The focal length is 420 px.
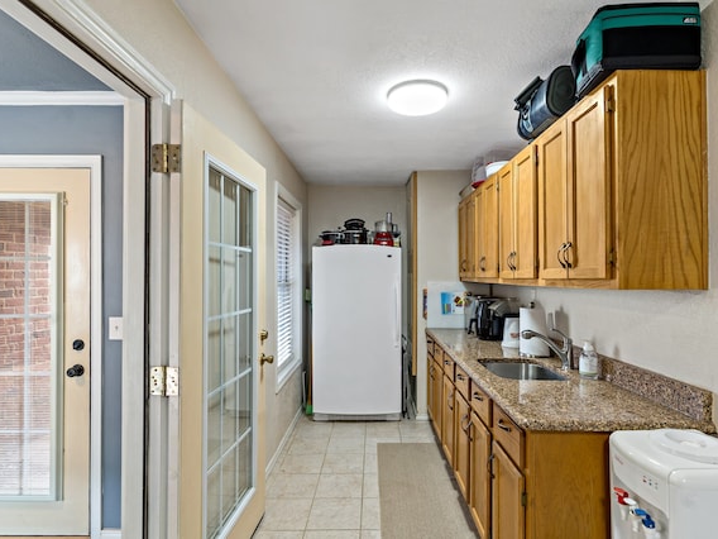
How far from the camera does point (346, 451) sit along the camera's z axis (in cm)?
336

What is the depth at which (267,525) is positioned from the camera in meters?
2.38

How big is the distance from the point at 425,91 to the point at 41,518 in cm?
308

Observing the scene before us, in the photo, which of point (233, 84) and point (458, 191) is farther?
point (458, 191)

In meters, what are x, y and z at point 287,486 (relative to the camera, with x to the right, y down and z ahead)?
(-0.47, 1.45, 2.82)

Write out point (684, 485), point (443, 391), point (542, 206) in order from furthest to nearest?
point (443, 391) → point (542, 206) → point (684, 485)

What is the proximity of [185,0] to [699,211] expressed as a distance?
6.44ft

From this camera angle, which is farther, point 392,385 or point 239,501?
point 392,385

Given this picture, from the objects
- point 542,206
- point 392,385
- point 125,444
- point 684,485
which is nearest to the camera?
point 684,485

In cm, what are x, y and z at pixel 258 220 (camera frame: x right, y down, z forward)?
(-53, -26, 226)

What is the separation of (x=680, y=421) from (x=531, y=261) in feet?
3.27

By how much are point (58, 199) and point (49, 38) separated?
1503 mm

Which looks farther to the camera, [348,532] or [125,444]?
[348,532]

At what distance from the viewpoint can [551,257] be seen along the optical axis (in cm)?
195

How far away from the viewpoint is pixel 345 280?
3.97 metres

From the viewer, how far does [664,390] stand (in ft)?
5.24

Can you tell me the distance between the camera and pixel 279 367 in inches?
142

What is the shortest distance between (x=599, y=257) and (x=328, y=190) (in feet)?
11.8

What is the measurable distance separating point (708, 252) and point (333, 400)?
3227mm

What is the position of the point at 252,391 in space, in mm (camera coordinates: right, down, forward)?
(-553, 637, 2216)

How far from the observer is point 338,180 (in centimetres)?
445

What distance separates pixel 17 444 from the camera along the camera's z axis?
237cm

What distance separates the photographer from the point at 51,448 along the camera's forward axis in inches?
92.7
